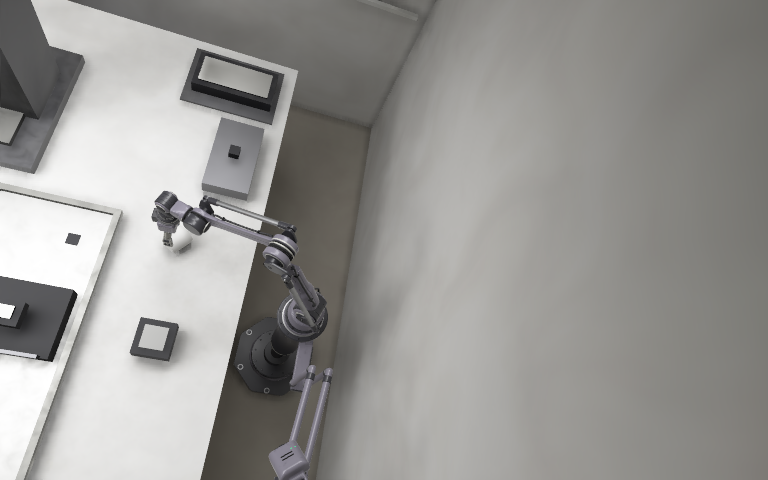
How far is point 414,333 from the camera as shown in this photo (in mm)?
1525

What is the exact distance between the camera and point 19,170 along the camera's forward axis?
1.708 m

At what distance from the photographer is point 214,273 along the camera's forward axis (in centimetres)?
178.2

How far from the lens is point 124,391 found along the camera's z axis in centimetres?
157.7

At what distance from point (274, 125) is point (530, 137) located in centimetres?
123.6

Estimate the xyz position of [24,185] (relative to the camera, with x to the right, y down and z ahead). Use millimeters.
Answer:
(-1178, -179, 1699)

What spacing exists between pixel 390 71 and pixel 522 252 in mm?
1918

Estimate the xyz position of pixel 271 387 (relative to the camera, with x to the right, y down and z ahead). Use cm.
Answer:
(-52.6, 68.9, 242.4)

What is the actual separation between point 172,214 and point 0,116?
788mm

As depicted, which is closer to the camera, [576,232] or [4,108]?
[576,232]

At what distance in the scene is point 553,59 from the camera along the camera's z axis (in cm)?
107.8

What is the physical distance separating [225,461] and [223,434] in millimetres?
114

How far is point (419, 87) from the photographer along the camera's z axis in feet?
7.175

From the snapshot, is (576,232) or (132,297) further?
(132,297)

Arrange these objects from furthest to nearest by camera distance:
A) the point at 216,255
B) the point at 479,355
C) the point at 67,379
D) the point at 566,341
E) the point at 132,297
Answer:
1. the point at 216,255
2. the point at 132,297
3. the point at 67,379
4. the point at 479,355
5. the point at 566,341

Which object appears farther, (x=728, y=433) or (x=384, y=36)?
(x=384, y=36)

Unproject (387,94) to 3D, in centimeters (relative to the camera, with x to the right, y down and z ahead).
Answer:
(1.9, -80.3, 286.3)

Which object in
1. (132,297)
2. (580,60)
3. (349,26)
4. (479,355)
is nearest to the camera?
(580,60)

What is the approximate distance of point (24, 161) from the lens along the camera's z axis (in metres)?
1.687

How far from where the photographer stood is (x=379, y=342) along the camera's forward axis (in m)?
1.872

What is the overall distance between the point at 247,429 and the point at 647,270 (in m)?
2.116

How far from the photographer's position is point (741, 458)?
1.662 ft

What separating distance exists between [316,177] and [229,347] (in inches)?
55.85
